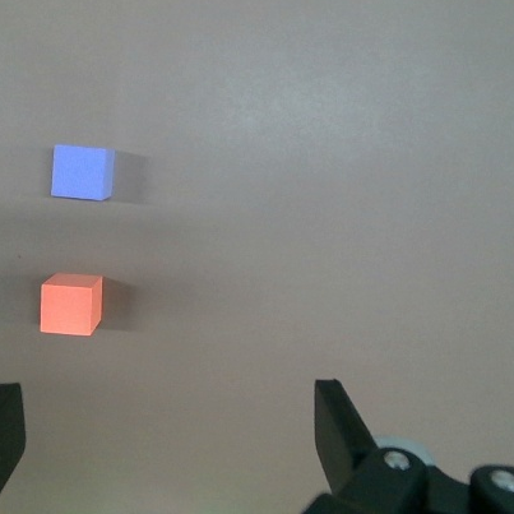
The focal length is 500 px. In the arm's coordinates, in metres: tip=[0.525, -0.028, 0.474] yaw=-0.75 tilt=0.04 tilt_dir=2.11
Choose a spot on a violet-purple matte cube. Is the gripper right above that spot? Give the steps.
Violet-purple matte cube: pixel (80, 172)
Where the gripper would land: (205, 217)
Offset right in the picture ≈ -0.141 m
Offset up in the picture ≈ 0.062 m
Picture right, in the arm's axes = (cos(yaw), sin(yaw)) = (cos(-0.75), sin(-0.75)) = (0.732, -0.682)
Picture up, in the arm's axes = (-sin(yaw), cos(yaw)) = (0.682, 0.732)
Move = offset right × picture right + offset up × picture up = -0.141 × (0.732, -0.682) + 0.062 × (0.682, 0.732) = (-0.061, 0.142) m
Target = tip + move = (0.525, -0.028) + (-0.061, 0.142) = (0.464, 0.114) m
Length of the move = √((-0.061)² + 0.142²) = 0.155 m
Lined up (within 0.02 m)? 0.155 ≥ 0.02, so no
